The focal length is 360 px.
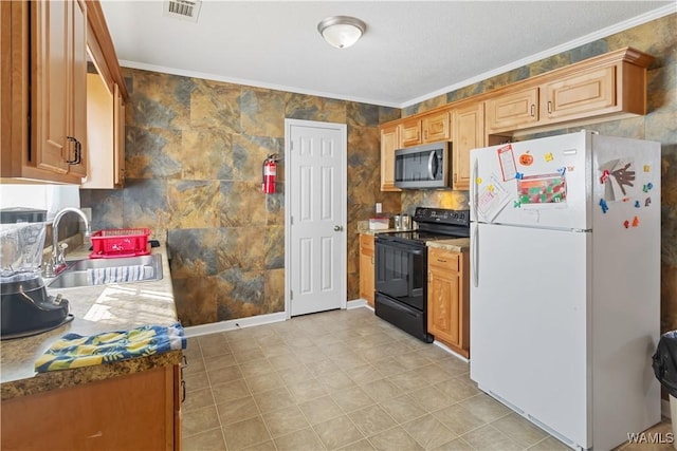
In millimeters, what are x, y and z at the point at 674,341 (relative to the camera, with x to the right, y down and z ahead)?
(1796, 622, 1945)

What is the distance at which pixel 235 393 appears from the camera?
2527 millimetres

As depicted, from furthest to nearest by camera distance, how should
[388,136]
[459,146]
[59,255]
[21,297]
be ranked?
[388,136]
[459,146]
[59,255]
[21,297]

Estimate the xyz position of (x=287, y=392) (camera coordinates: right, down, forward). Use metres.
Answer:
(-0.36, 1.17, 2.55)

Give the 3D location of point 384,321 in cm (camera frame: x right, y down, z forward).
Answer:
(50, 104, 394)

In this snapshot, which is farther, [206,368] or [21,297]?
[206,368]

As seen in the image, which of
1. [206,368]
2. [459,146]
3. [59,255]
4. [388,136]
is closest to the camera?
[59,255]

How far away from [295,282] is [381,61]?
243cm

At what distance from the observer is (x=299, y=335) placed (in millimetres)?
3586

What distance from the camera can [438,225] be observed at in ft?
13.0

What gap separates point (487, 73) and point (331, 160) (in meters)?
1.81

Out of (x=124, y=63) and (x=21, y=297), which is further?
(x=124, y=63)

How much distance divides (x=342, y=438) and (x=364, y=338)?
1446mm

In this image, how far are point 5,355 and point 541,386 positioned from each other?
2.42m

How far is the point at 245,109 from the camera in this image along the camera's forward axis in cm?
373

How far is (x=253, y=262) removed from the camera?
152 inches

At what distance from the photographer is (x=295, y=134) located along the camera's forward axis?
4012 millimetres

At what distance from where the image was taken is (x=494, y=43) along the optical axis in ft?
9.16

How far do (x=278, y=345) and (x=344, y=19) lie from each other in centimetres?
270

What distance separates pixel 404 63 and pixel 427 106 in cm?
111

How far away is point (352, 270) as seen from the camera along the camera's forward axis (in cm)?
444

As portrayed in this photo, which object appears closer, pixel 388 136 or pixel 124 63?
pixel 124 63

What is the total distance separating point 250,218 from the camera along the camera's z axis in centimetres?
381
